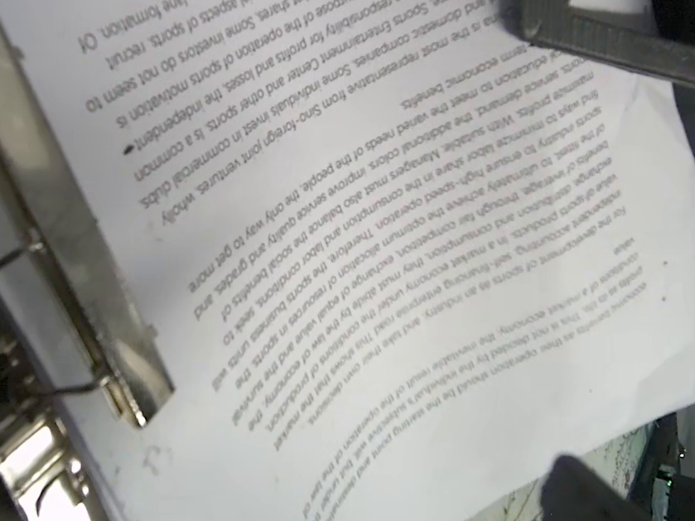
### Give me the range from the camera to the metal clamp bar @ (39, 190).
3.1 inches.

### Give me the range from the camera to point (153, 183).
4.5 inches.

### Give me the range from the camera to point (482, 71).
7.0 inches.

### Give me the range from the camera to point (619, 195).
8.6 inches.

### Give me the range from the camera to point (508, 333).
8.3 inches.

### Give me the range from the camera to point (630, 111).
8.3 inches.

